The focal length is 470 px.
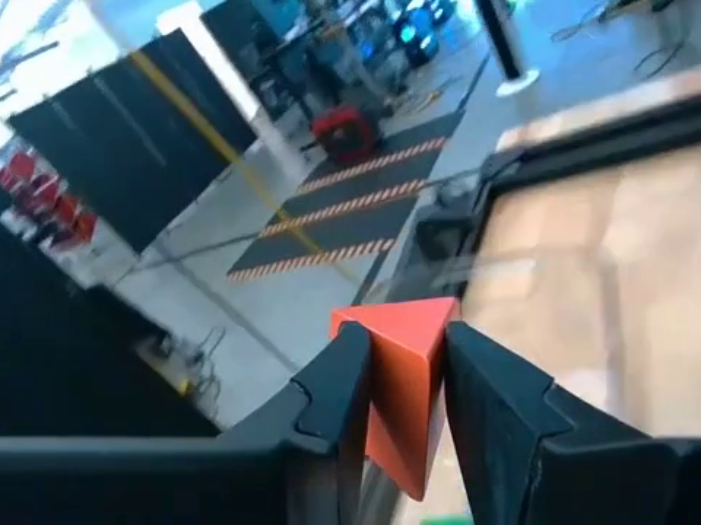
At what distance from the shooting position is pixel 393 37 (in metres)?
4.515

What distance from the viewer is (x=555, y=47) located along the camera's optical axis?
3264 millimetres

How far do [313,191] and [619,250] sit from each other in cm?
348.6

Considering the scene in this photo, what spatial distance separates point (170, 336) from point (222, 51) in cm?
276.1

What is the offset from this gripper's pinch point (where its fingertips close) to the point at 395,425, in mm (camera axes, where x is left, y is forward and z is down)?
(4, -7, 15)

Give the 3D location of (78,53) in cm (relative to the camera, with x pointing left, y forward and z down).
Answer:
(221.0, 389.7, -170.1)

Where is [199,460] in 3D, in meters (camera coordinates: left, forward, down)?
(0.011, 0.035, 0.015)

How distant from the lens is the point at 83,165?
13.035ft

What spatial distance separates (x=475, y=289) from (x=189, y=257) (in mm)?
4248

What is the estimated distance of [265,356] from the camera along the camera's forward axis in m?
2.477

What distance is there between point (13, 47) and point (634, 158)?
177.62 inches

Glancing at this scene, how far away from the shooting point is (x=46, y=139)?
3806 millimetres

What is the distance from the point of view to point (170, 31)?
13.915 ft

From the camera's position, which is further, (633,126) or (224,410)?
(224,410)

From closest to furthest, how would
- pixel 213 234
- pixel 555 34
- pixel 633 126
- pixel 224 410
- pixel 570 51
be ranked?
1. pixel 633 126
2. pixel 224 410
3. pixel 570 51
4. pixel 555 34
5. pixel 213 234

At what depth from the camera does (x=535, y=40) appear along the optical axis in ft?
11.310

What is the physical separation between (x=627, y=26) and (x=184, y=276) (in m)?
3.665

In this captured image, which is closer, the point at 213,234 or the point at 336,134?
the point at 336,134

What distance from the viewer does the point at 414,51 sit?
15.295ft

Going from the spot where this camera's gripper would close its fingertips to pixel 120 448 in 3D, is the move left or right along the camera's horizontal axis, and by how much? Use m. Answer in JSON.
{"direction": "left", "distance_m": 0.030}

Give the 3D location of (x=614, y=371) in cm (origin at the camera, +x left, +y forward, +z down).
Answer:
(-17.9, 31.4, 7.4)

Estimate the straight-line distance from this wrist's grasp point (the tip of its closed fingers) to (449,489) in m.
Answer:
0.252

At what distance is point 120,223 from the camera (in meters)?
4.107

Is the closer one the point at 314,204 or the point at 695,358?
the point at 695,358

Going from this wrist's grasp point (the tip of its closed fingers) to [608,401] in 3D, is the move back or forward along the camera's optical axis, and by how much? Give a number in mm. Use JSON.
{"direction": "forward", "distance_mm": 191}

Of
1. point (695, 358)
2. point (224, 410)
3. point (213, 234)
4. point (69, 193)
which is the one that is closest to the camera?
point (695, 358)

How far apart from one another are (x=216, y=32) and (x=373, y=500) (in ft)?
15.499
